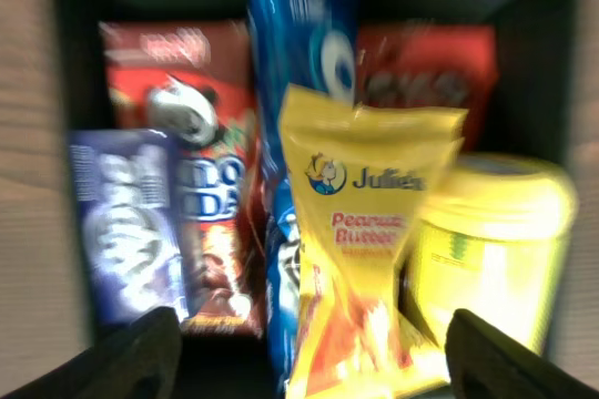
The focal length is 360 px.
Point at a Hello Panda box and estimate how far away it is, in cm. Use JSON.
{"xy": [180, 75], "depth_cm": 14.4}
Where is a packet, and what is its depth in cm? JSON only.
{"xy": [367, 155], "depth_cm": 12.1}
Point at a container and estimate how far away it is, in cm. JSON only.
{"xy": [498, 212], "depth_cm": 12.4}
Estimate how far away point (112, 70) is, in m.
0.145
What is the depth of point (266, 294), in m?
0.166
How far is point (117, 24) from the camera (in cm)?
14.4
